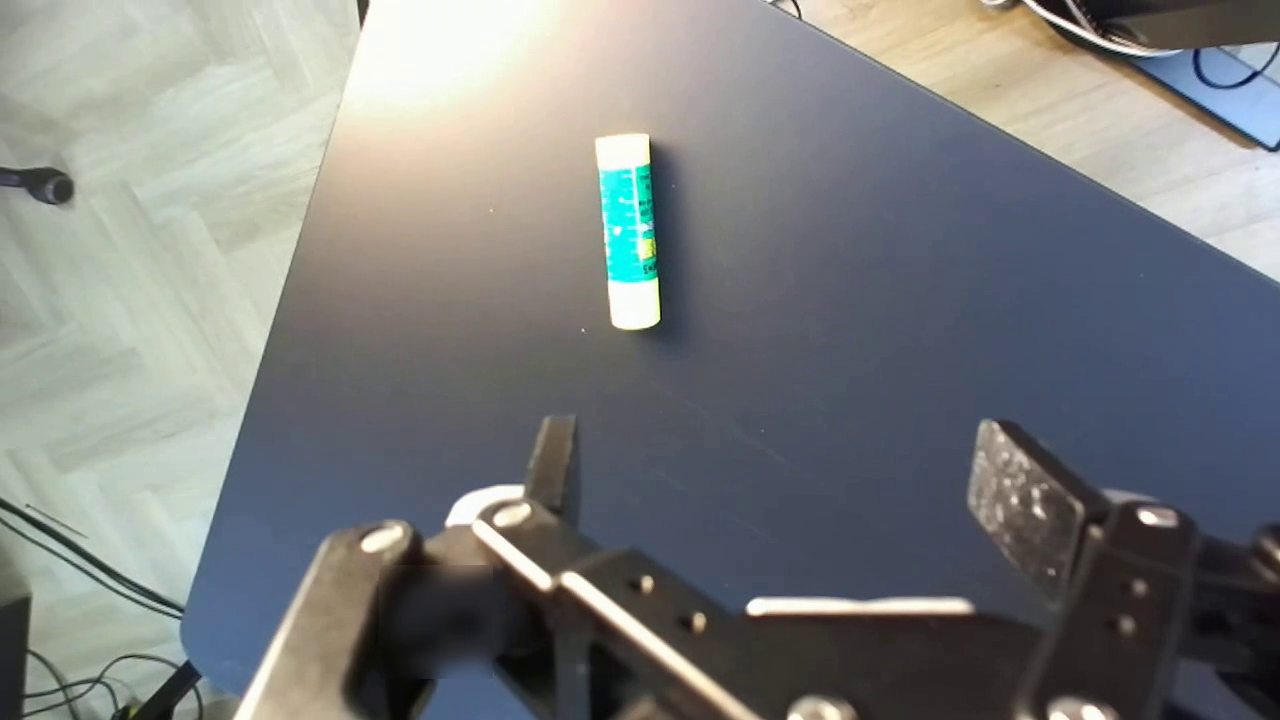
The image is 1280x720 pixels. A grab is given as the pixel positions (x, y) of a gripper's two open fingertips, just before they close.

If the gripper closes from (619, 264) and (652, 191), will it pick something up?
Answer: No

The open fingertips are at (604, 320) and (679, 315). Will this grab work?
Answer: No

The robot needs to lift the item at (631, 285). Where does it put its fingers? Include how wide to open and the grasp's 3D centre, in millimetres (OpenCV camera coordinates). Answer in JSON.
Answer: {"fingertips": [[597, 231], [675, 229]], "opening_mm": 50, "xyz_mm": [-5, -85, 463]}

